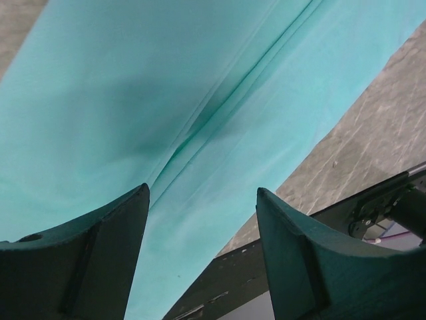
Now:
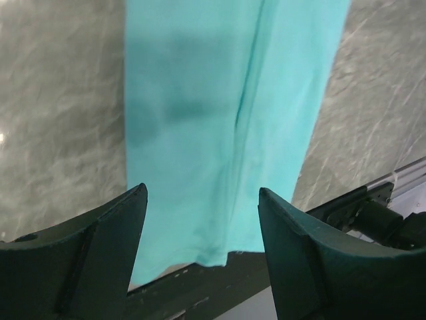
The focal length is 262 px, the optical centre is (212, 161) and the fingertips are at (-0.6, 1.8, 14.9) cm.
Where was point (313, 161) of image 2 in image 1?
[353, 147]
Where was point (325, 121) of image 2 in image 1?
[372, 100]
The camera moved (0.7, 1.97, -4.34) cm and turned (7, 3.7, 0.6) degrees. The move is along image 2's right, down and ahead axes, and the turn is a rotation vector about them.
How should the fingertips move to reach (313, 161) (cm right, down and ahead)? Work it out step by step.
In image 1: (353, 147)
Lens distortion: small
With the camera's turn undone = (353, 147) rotated by (-7, -3.7, -0.6) degrees = (332, 178)
Parallax in x = 332 - 313 = 19 px
Pixels from centre = 332 - 212 = 120 px
Depth = (focal length * move right - pixels from centre * move ahead) / parallax = (262 * 0.7 - 120 * (-4.34)) / 19 = (183.4 - (-520.8)) / 19 = 704.2 / 19 = 37.1 cm
Right of the camera ≈ 14.5 cm
Down from the camera ≈ 0.0 cm
Offset = (right, down, depth) - fingertips = (14.5, 0.0, 37.1) - (-0.6, 1.8, 14.9) = (15.1, -1.8, 22.2) cm
Between the fingers? no
